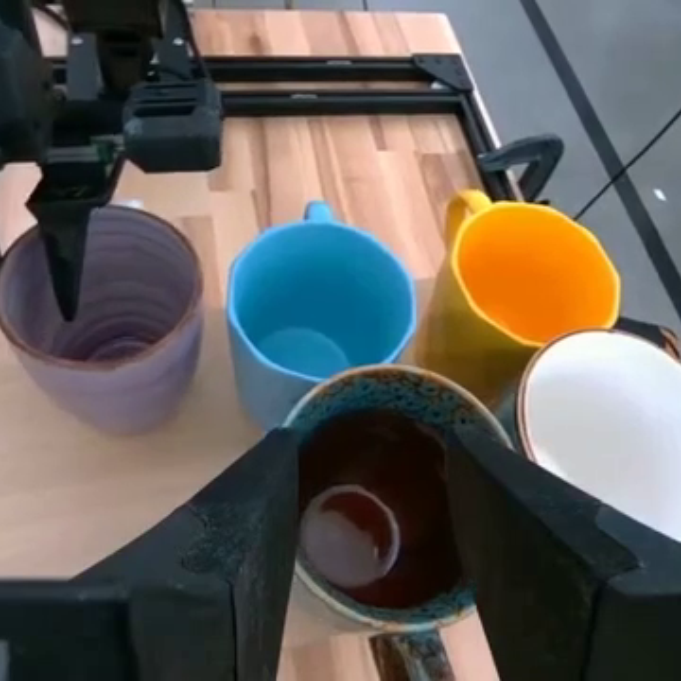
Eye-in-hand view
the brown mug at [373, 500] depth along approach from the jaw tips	17.5 cm
